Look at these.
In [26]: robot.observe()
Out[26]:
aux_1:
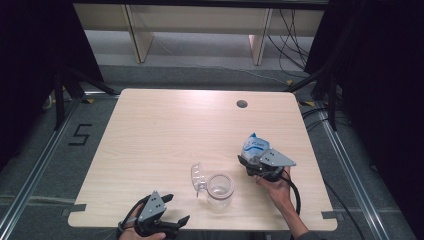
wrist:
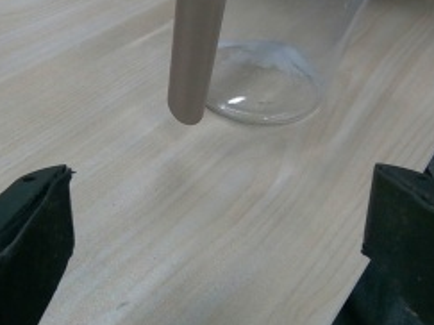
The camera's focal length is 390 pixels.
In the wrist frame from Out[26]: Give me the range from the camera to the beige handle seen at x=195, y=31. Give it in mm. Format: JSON {"answer_mm": 132}
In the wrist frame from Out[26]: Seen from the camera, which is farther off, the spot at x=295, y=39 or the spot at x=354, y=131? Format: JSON {"answer": "spot at x=354, y=131"}
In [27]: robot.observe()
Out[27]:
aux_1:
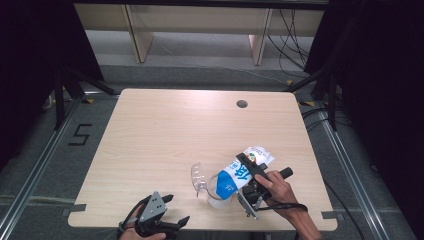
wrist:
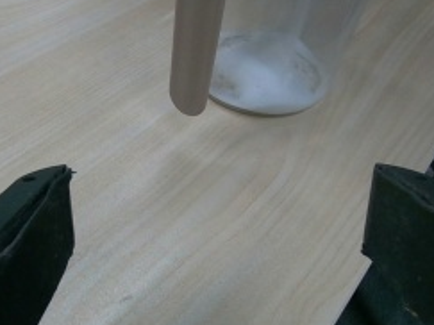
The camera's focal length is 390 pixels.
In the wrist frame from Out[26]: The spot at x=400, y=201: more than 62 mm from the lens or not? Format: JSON {"answer": true}
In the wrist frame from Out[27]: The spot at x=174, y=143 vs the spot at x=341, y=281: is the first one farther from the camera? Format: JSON {"answer": true}
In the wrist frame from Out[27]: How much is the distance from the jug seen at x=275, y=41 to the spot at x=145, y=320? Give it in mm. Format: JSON {"answer_mm": 120}
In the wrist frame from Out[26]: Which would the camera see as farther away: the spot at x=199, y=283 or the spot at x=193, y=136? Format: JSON {"answer": "spot at x=193, y=136"}
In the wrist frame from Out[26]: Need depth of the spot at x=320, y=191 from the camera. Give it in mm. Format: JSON {"answer_mm": 178}
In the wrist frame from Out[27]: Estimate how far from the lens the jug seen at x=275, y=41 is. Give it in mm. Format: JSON {"answer_mm": 164}
